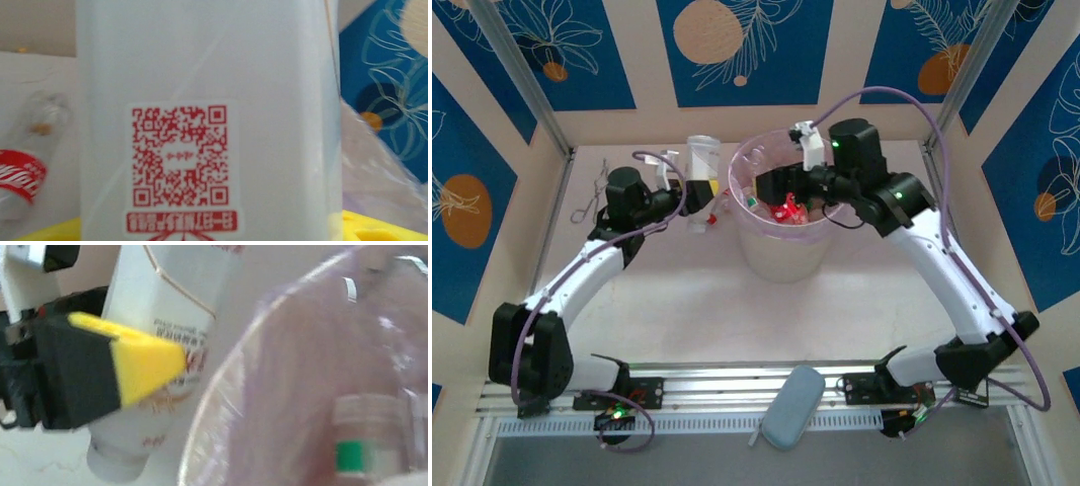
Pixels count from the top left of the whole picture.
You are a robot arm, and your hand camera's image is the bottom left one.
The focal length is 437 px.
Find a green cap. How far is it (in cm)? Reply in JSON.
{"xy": [349, 456], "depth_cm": 26.2}
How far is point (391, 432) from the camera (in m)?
0.257
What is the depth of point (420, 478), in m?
0.178
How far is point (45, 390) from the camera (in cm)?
23.7
